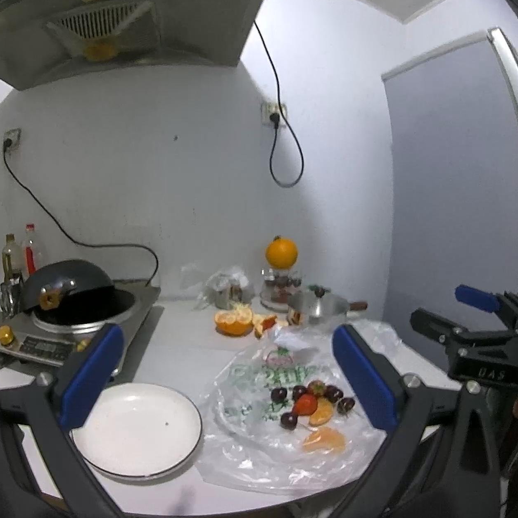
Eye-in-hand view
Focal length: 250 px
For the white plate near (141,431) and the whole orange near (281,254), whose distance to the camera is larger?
The whole orange.

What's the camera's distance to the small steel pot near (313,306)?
59.7 centimeters.

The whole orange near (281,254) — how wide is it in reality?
9.2 centimeters.

